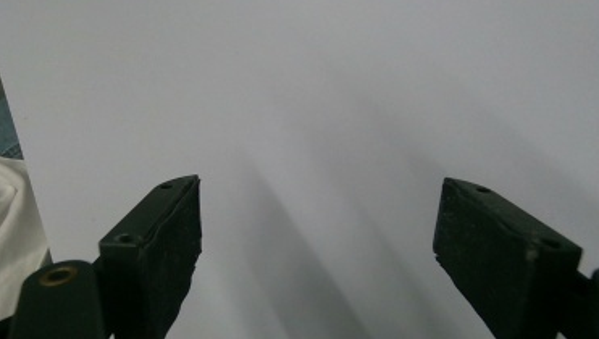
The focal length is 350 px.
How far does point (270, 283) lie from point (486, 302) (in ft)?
0.25

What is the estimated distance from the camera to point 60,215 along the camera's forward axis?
0.16 meters

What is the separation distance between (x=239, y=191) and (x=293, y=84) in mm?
57

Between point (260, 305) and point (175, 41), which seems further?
point (175, 41)

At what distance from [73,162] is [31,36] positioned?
111 millimetres

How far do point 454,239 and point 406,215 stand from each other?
1.79 inches

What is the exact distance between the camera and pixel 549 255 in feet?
0.21

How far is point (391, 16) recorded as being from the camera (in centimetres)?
17.5

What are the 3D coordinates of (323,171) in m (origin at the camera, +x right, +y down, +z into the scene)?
(0.010, 0.001, 0.147)

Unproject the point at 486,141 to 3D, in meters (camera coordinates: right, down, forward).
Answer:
(0.074, -0.011, 0.141)

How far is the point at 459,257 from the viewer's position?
0.286ft

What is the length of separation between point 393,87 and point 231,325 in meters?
0.12

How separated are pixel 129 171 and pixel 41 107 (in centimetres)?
7.9

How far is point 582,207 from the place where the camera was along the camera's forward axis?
0.414 feet

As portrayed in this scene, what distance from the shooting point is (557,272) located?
0.217 ft

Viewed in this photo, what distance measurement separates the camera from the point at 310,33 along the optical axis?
17.9 centimetres

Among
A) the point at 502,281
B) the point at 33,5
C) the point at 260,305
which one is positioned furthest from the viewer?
the point at 33,5

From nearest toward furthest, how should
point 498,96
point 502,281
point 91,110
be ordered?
point 502,281, point 498,96, point 91,110

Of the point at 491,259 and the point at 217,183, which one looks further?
the point at 217,183

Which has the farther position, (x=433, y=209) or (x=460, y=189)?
(x=433, y=209)

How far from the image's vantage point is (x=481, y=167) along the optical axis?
137mm

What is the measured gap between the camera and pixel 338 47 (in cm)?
17.2

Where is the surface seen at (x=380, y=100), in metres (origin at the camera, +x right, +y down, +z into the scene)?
(0.035, -0.030, 0.156)
